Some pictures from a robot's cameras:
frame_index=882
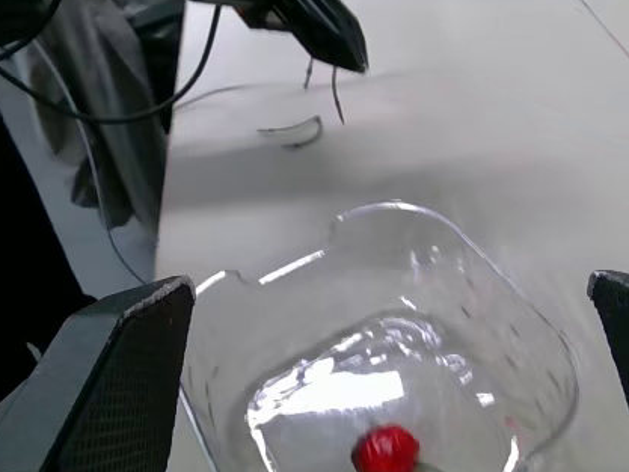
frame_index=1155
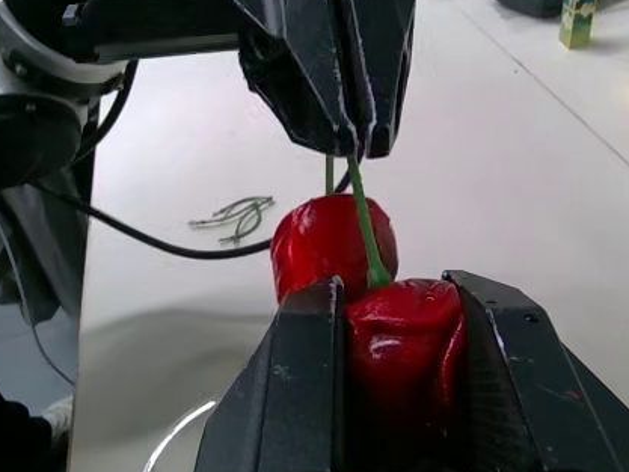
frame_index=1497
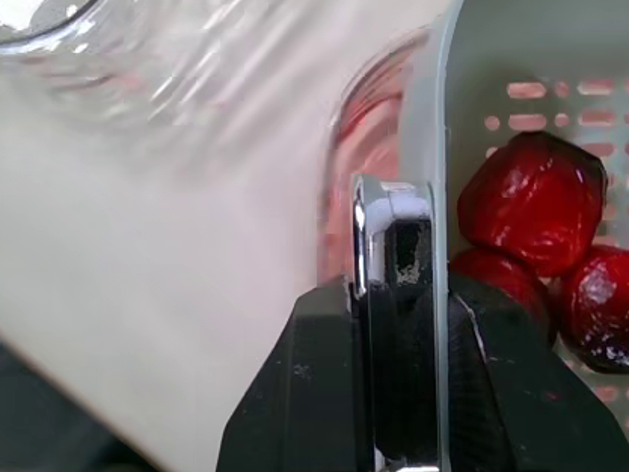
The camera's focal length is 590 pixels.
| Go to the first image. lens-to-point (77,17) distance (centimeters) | 96.2 |
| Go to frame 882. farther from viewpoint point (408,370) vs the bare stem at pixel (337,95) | bare stem at pixel (337,95) |
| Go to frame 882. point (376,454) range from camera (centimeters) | 26.6 |
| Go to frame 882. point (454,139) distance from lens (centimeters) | 43.8 |
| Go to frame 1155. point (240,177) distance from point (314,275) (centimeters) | 36.6 |
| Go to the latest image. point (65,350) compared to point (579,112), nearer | point (579,112) |
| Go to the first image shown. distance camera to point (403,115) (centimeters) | 46.9 |
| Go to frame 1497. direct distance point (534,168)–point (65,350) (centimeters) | 18.6 |
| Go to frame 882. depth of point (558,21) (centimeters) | 52.1 |
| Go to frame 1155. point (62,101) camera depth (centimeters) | 28.1 |
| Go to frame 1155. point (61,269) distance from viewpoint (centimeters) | 113.6 |
